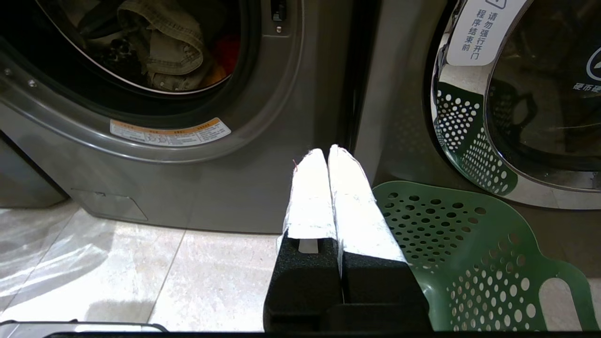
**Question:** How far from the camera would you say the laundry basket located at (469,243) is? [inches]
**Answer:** 23

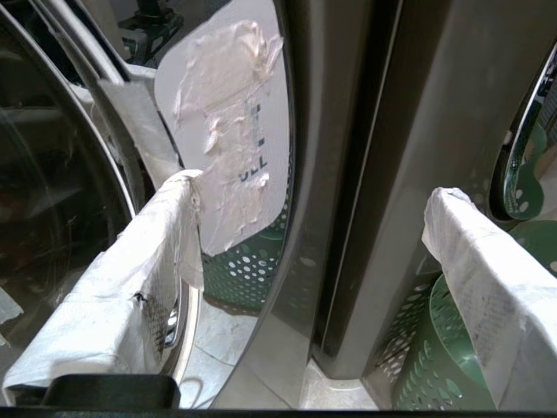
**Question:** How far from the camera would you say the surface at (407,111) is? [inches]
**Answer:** 9

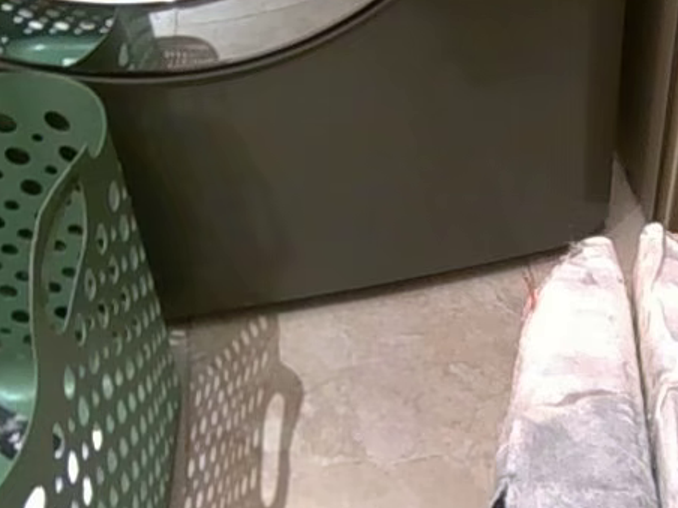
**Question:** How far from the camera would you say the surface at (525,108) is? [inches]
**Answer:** 31

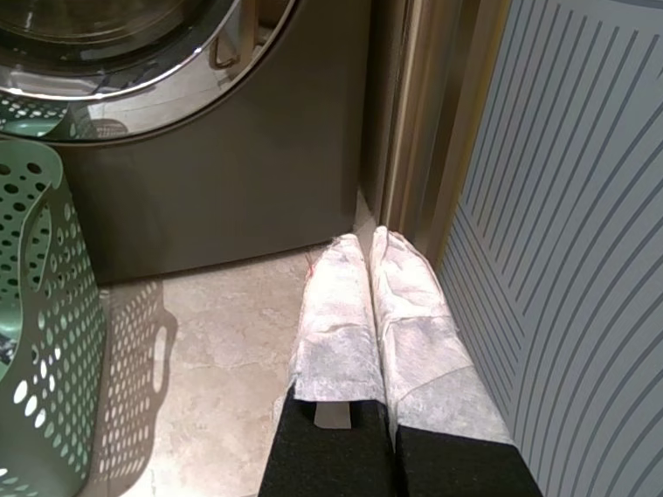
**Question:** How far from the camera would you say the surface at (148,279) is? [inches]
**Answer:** 36

